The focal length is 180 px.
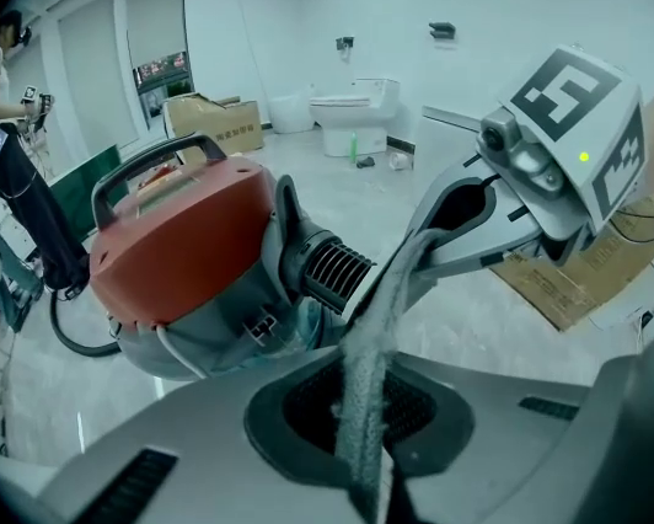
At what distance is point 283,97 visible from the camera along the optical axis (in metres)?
1.817

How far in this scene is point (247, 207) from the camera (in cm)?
13.1

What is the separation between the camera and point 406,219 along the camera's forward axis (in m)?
0.798

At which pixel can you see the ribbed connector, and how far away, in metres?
(334, 269), 0.138 metres

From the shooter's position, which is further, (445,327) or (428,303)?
(428,303)

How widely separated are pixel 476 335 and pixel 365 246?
487mm

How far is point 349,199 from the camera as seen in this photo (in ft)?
3.042

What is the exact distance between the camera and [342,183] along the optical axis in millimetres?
1059

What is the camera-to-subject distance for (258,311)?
6.47 inches

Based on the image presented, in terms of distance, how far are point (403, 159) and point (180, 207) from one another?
141.8 cm

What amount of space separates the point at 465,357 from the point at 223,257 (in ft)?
1.972

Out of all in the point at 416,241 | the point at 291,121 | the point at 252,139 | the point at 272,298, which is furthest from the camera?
the point at 291,121

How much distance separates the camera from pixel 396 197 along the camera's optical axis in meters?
0.937

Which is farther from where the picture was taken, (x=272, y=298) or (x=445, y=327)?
(x=445, y=327)

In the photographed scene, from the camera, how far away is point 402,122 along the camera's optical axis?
1362 mm

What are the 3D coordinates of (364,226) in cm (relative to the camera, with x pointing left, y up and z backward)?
(-16.0, 15.2, -77.6)

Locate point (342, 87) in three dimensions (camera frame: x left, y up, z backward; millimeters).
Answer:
(-122, 2029, -1671)

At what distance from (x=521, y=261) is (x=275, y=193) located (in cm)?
77.4
